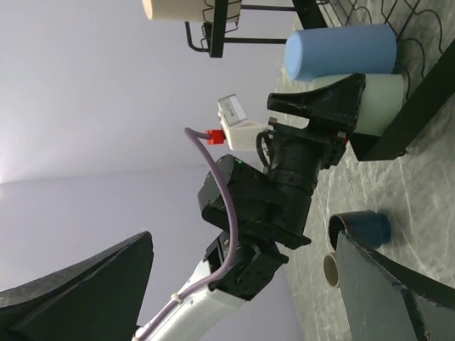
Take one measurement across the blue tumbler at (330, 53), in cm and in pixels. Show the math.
Real size ≈ 14.3 cm
Edge pixels: (284, 57), (395, 48)
Size in the image = √((395 - 284)² + (57 - 48)²) = 111 px
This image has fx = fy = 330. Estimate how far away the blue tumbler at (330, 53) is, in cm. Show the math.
Depth = focal length · real size / size in the image = 330 · 14.3 / 111 = 42.5 cm
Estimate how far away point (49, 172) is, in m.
1.093
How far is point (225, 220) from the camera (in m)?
0.339
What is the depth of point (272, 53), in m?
0.877
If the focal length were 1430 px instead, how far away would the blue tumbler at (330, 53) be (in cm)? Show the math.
Depth = focal length · real size / size in the image = 1430 · 14.3 / 111 = 184.2 cm
